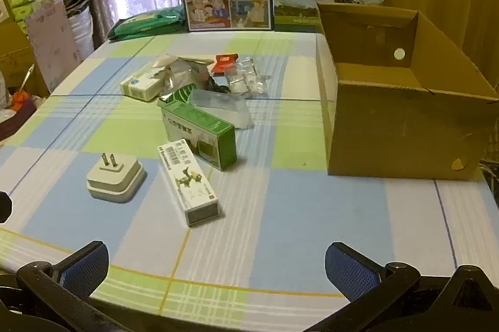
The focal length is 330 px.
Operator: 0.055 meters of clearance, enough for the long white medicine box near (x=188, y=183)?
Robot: yep
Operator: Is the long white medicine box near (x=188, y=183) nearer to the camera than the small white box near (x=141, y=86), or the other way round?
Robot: The nearer one is the long white medicine box.
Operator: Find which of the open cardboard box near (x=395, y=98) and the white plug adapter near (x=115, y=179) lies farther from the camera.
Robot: The white plug adapter sits farther back.
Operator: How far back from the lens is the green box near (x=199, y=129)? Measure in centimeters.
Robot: About 41.0 centimeters from the camera.
